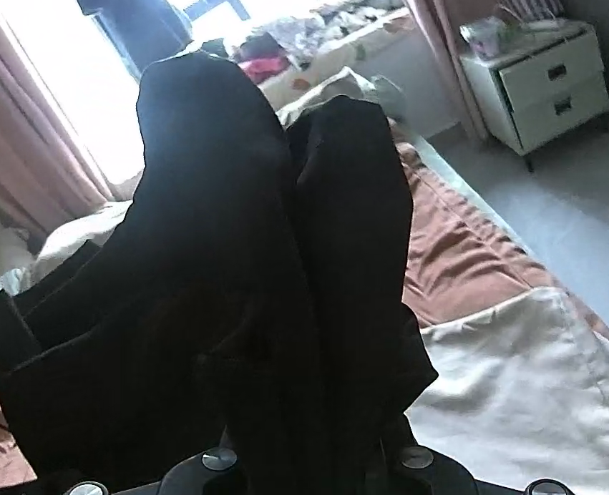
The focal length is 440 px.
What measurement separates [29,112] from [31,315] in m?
1.61

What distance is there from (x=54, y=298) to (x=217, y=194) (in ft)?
0.23

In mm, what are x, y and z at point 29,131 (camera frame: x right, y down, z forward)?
(-998, -426, 1368)

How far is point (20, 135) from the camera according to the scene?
1.36 metres

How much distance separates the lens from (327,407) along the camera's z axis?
86 millimetres

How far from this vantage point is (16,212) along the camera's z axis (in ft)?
4.83

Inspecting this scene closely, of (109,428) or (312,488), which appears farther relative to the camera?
(109,428)

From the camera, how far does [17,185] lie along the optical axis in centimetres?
142.4

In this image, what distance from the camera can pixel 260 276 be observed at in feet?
0.31

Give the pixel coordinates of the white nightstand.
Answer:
[543,85]

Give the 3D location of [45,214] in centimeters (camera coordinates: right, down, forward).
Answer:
(-98.5, -13.1, 150.0)

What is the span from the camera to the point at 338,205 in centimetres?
9.5

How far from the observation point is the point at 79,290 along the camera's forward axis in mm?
122

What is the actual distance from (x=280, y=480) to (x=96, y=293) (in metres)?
0.08

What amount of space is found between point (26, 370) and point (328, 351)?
93 millimetres

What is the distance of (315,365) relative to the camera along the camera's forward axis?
0.284 feet
